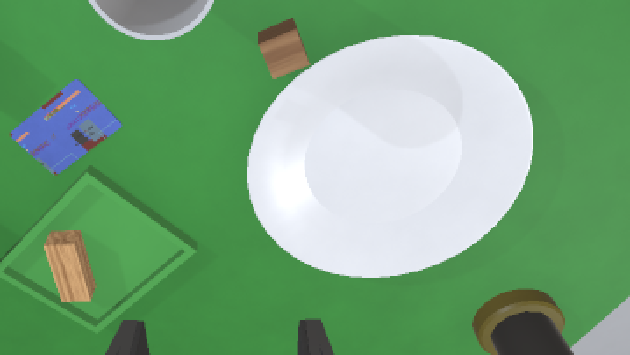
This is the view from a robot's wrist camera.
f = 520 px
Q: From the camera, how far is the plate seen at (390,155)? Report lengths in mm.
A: 472 millimeters.
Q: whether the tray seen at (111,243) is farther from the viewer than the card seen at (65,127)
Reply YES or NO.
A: YES.
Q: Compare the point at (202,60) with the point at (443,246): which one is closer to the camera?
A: The point at (202,60).
